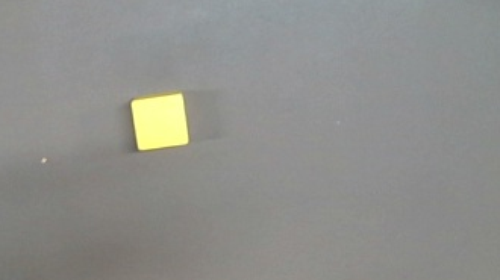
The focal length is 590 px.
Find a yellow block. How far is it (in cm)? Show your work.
Location: (158, 114)
Opposite edges: (156, 96), (164, 147)
Apparent size = √((164 − 156)² + (147 − 96)²) = 52 px
Real size ≈ 4.9 cm
Depth = focal length × real size ÷ apparent size = 590 × 4.9 ÷ 52 = 55.6 cm
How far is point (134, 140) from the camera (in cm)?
62.1
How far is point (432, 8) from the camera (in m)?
0.58
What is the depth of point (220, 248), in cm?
65.0
